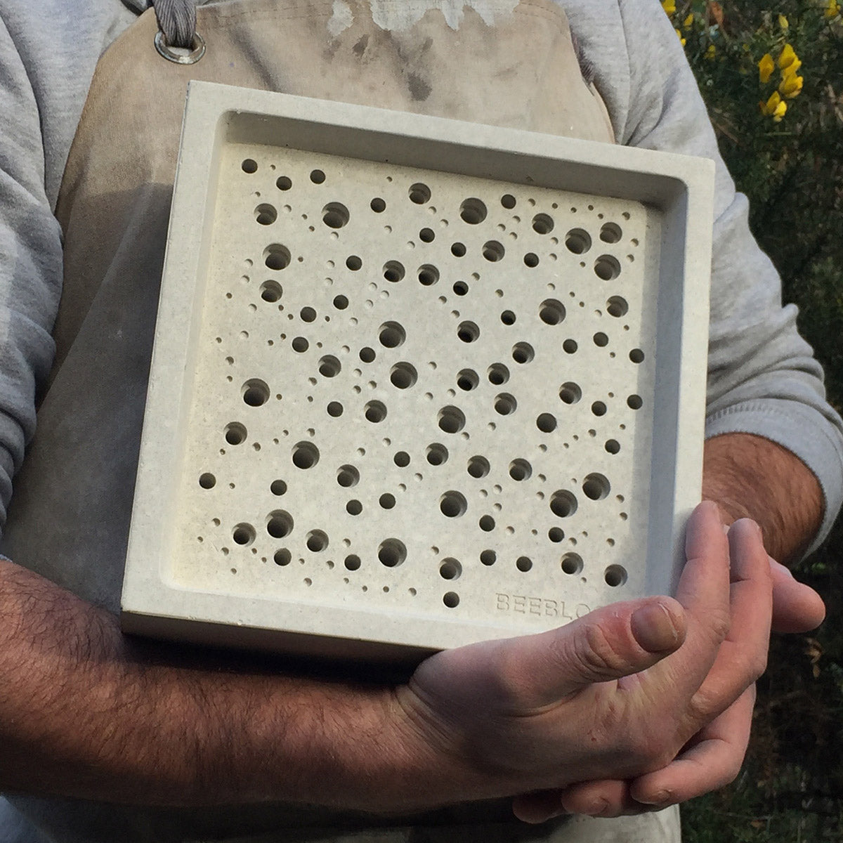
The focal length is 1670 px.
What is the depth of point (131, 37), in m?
0.727
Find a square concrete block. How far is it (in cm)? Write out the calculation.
Position in the image: (414, 378)
Endpoints: (131, 530), (709, 223)
Apparent size = sqrt((709 - 131)**2 + (530 - 223)**2) = 654 px
Physical size ~ 24.6 cm
Depth = focal length * physical size / apparent size = 1670 * 24.6 / 654 = 62.8 cm
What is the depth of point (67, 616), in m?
0.659
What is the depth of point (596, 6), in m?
0.820
